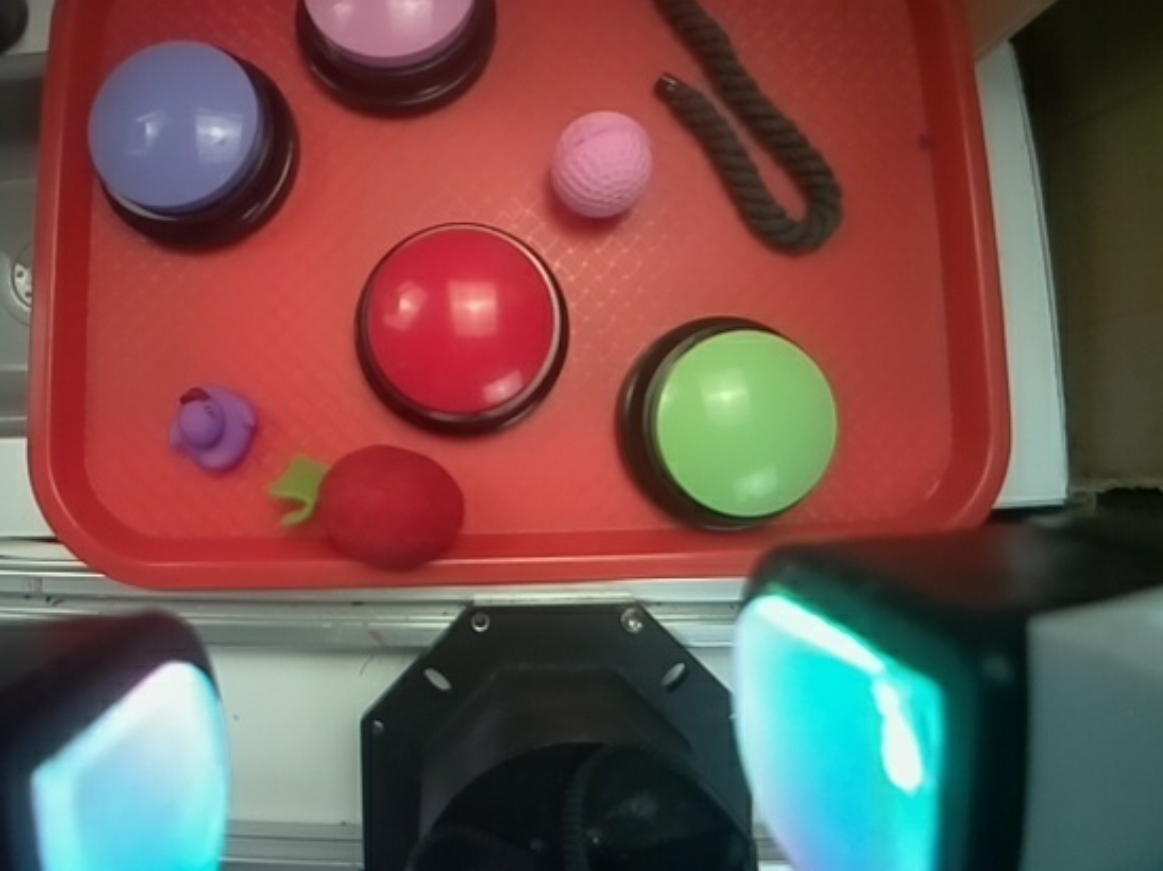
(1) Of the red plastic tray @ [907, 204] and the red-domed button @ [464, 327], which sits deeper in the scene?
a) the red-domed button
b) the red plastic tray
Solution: b)
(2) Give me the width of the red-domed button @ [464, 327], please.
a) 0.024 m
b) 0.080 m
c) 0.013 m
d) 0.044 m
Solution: b)
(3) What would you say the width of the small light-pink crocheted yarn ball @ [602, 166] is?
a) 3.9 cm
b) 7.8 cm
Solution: a)
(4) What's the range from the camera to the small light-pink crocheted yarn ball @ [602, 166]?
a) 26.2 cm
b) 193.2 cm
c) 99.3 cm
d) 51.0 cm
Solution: a)
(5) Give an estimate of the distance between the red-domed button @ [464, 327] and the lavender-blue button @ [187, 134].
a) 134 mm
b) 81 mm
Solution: a)
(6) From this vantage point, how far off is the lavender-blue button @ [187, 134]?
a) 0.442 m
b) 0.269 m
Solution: b)
